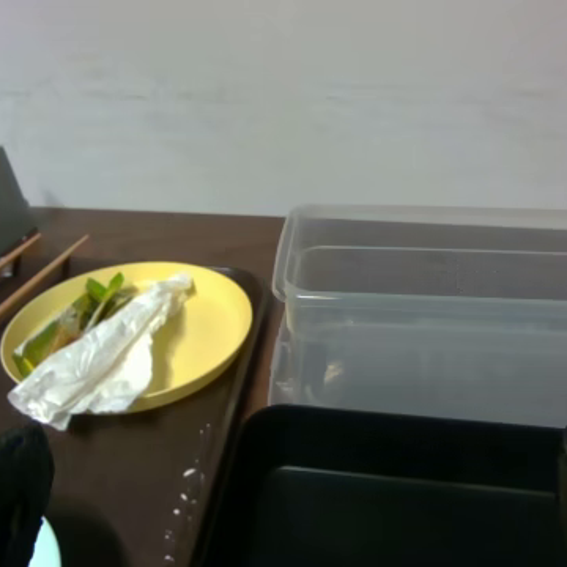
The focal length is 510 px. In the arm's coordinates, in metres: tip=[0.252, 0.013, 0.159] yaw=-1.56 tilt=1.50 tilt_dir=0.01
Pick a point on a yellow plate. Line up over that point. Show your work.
Yellow plate: pixel (197, 340)
Where the gripper would land: below the image
Error right in the image ≈ -0.083 m
Error up in the image ≈ 0.257 m
Image right, in the arm's axes = (cos(yaw), sin(yaw)) = (cos(-1.56), sin(-1.56)) = (0.011, -1.000)
Image up, in the arm's axes = (-sin(yaw), cos(yaw)) = (1.000, 0.011)
Move = error right × image right + error up × image up = -0.083 × (0.011, -1.000) + 0.257 × (1.000, 0.011) = (0.256, 0.086) m
Goal = tip + move = (0.252, 0.013) + (0.256, 0.086) = (0.508, 0.099) m
Length of the move = √(0.256² + 0.086²) = 0.270 m
Lined up before the move (within 0.02 m)? 0.270 ≥ 0.02, so no
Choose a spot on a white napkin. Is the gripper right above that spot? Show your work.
White napkin: pixel (96, 363)
Where the gripper would land: below the image
Error right in the image ≈ -0.136 m
Error up in the image ≈ 0.198 m
Image right, in the arm's axes = (cos(yaw), sin(yaw)) = (cos(-1.56), sin(-1.56)) = (0.011, -1.000)
Image up, in the arm's axes = (-sin(yaw), cos(yaw)) = (1.000, 0.011)
Move = error right × image right + error up × image up = -0.136 × (0.011, -1.000) + 0.198 × (1.000, 0.011) = (0.197, 0.138) m
Goal = tip + move = (0.252, 0.013) + (0.197, 0.138) = (0.449, 0.151) m
Length of the move = √(0.197² + 0.138²) = 0.241 m
Lined up (within 0.02 m)? 0.241 ≥ 0.02, so no
